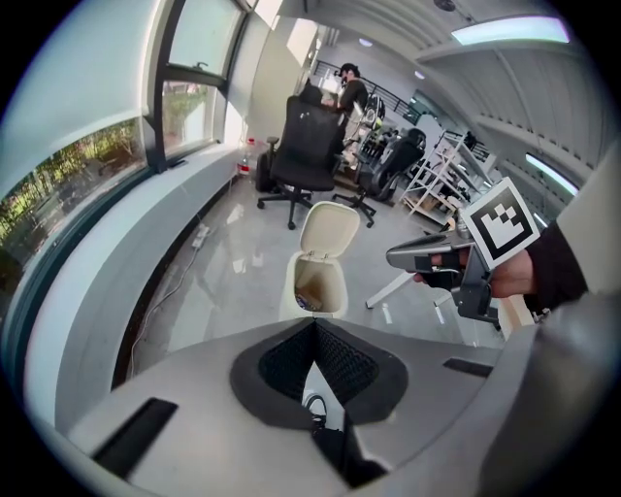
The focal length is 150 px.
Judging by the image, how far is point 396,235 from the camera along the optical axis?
1.815 m

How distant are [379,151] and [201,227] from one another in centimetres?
608.8

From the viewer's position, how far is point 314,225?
507mm

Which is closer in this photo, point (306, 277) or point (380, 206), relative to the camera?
point (306, 277)

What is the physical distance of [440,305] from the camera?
3.823 feet

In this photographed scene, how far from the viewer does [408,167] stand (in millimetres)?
1216

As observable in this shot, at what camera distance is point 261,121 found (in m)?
1.160

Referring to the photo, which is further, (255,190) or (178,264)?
(255,190)

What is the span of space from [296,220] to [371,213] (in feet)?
3.779

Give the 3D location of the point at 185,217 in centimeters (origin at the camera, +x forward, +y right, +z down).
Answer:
(77.2, -82.0, -19.0)

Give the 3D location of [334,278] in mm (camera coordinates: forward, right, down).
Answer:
(593, 93, 128)

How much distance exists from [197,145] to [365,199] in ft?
7.691

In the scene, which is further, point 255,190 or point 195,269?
point 255,190

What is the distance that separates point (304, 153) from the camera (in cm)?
119.8

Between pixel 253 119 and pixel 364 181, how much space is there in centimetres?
130.1

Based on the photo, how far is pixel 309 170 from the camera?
3.690 feet

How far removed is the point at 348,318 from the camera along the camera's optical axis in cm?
85.6

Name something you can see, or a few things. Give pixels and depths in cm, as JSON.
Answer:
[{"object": "bin", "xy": [317, 285], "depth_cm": 73.3}]
